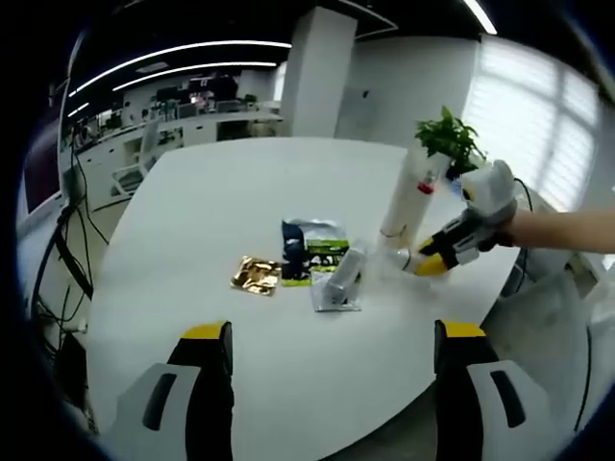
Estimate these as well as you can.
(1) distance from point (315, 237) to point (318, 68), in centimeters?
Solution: Somewhere around 276.2 cm.
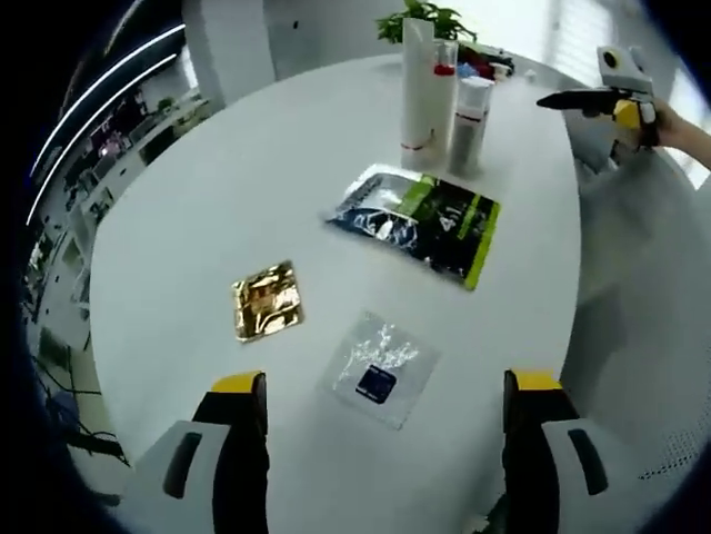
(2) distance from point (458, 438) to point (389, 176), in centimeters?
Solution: Somewhere around 26.5 cm.
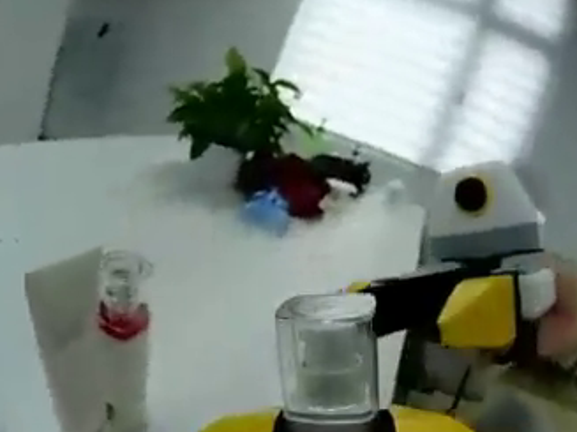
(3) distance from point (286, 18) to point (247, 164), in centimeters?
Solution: Somewhere around 160.5 cm.
